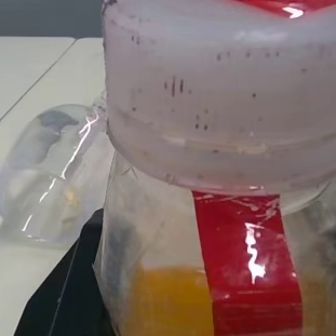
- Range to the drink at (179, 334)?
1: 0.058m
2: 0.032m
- 1
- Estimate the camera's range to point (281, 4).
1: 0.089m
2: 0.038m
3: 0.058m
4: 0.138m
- 3
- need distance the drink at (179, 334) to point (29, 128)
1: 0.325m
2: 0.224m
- 2
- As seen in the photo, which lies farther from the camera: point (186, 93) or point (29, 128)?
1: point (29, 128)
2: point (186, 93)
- 1
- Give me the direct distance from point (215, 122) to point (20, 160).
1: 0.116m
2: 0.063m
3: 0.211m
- 3
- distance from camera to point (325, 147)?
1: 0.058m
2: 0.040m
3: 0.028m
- 1
